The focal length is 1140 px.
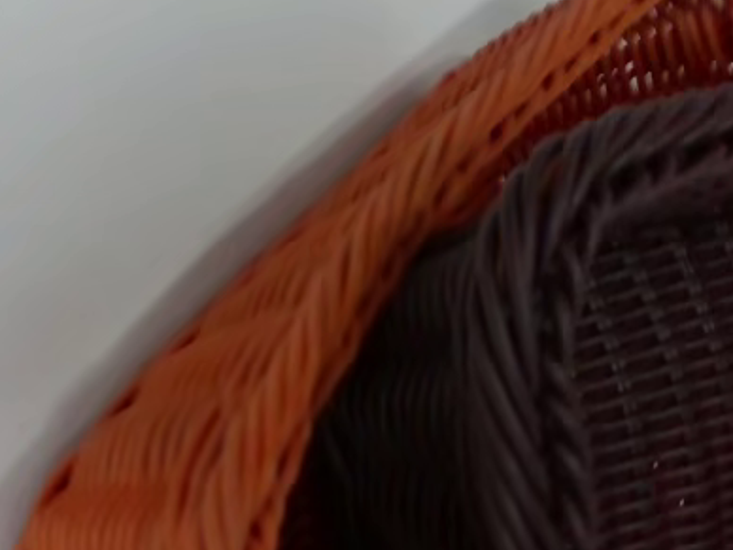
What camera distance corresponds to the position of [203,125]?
30.0 centimetres

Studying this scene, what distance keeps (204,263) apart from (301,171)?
1.86 inches

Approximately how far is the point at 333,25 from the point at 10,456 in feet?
0.532

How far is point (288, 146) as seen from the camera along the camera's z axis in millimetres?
327

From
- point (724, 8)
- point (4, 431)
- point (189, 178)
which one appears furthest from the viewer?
point (724, 8)

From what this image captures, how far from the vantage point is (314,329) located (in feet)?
0.687

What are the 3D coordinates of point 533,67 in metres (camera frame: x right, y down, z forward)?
(0.041, -0.051, 0.287)

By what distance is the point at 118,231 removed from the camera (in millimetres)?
277

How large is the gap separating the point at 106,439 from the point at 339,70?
0.149 metres

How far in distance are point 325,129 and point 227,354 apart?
128 mm

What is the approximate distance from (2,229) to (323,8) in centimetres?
13.1

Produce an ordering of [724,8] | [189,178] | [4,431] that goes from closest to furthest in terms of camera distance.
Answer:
1. [4,431]
2. [189,178]
3. [724,8]

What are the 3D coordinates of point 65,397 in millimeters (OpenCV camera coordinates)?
(-70, 29, 264)

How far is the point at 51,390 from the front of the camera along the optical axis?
261mm

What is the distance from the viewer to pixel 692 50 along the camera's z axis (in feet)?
1.221

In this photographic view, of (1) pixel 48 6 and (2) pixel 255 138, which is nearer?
(1) pixel 48 6

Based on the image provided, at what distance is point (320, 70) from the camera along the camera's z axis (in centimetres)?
33.9

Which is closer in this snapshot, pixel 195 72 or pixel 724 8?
pixel 195 72

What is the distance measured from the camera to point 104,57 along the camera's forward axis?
0.275 meters

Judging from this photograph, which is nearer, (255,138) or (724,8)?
(255,138)

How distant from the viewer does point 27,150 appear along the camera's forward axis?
257mm

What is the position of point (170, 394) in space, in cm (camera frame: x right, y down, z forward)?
(-4.1, 2.5, 23.5)

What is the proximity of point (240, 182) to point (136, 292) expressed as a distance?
48 mm
